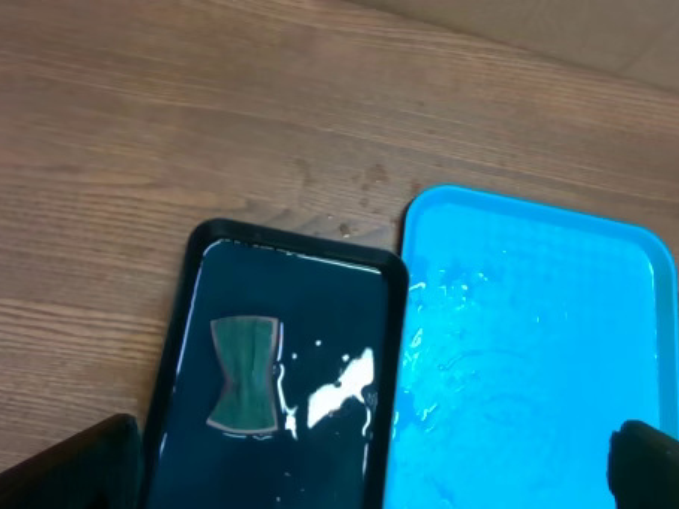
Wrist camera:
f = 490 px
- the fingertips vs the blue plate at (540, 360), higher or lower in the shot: lower
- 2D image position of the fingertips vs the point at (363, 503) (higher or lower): higher
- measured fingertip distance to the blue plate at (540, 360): 16 in
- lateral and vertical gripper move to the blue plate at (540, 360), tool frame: 6 in to the right, 8 in down
